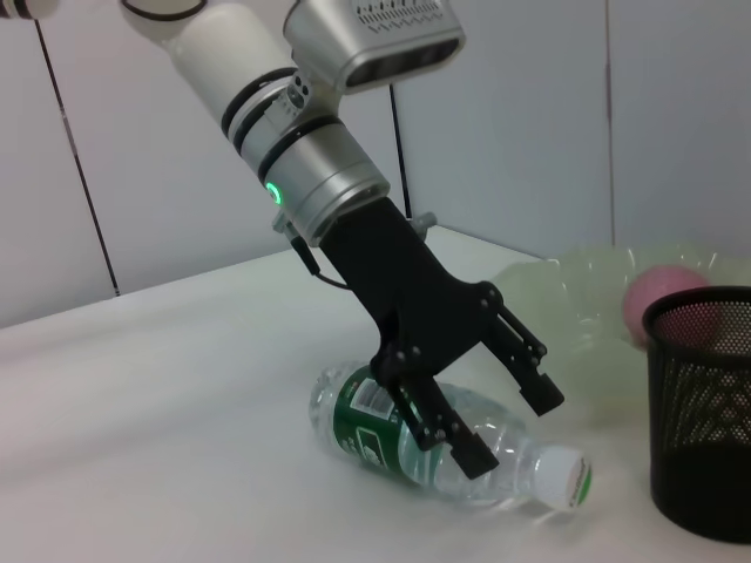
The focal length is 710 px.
To fit around the white cap near (561, 481), the fingers should spread 3 centimetres.
Between the bottle and the white cap near (561, 481), the more distant from the lens is the bottle.
